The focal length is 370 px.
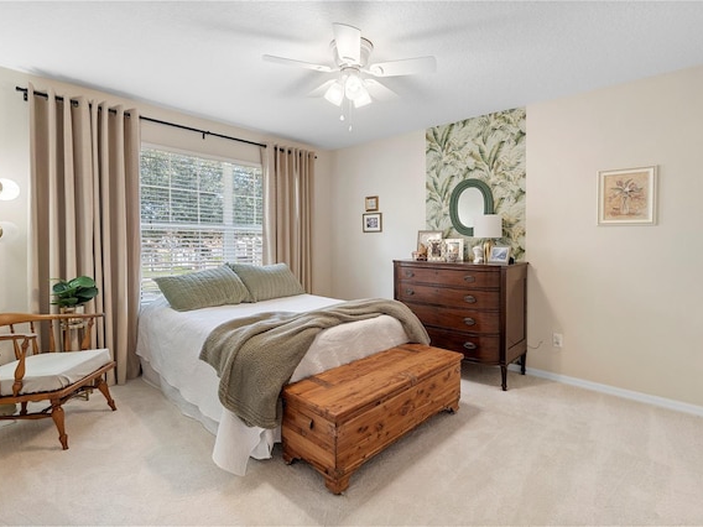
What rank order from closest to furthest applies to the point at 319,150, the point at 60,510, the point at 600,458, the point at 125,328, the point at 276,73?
the point at 60,510 → the point at 600,458 → the point at 276,73 → the point at 125,328 → the point at 319,150

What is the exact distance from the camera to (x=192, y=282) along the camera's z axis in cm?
325

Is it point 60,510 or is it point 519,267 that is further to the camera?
point 519,267

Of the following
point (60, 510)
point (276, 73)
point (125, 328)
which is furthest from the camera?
point (125, 328)

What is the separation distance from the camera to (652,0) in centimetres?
186

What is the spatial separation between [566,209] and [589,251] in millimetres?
416

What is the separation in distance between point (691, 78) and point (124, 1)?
3715mm

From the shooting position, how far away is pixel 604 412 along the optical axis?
105 inches

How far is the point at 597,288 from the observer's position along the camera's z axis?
306 centimetres

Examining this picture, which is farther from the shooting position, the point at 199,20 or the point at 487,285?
the point at 487,285

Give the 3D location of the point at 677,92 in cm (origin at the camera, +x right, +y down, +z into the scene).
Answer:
(240, -126, 264)

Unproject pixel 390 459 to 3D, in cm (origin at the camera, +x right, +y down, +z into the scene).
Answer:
(23, 114, 212)

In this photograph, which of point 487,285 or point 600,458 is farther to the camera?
point 487,285

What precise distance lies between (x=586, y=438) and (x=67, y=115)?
4.42 meters

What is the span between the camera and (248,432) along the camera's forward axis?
6.66 feet

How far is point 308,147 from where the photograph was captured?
4.90 m

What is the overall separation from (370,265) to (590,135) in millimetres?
2696

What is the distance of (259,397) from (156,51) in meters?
2.35

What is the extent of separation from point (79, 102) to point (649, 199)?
4555 millimetres

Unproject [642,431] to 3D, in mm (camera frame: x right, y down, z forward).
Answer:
(1947, 1119, 2397)

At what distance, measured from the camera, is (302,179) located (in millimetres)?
4662

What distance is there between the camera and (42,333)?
299 centimetres

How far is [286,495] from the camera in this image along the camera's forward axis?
1843mm
